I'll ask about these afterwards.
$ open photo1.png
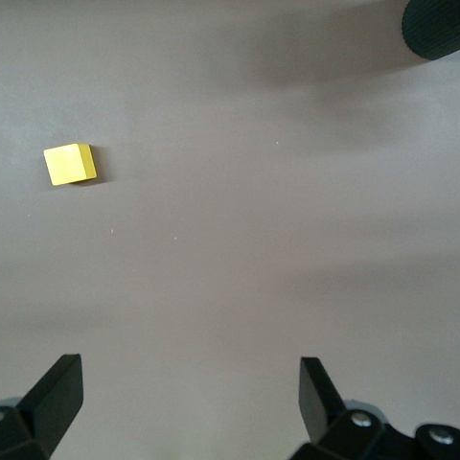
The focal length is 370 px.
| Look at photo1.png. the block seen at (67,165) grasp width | 2.5 inches |
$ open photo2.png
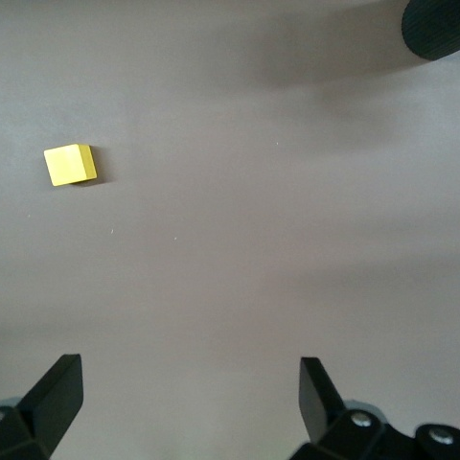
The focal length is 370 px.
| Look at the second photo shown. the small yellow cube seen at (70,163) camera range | 19.9 inches |
